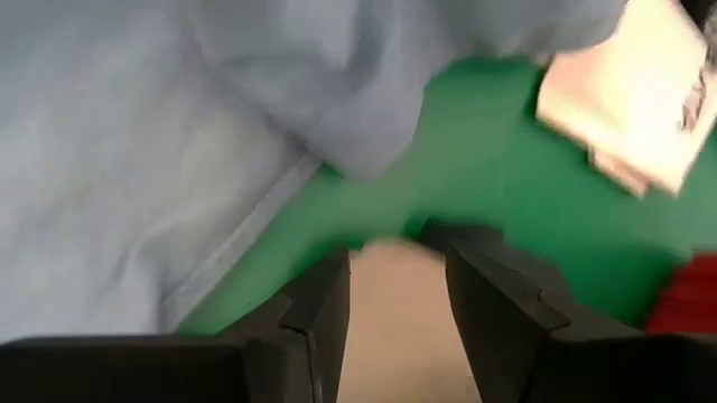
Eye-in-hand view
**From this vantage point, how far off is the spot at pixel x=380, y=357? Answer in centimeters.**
Roughly 20.8 cm.

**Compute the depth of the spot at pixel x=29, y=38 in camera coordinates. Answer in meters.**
Close to 0.221 m.

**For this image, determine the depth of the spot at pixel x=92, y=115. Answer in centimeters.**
Its depth is about 23.0 cm.

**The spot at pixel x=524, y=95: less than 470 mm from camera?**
yes

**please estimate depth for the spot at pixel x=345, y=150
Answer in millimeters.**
It's roughly 263 mm from the lens.

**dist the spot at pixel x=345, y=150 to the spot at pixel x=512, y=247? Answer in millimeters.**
About 170 mm apart.

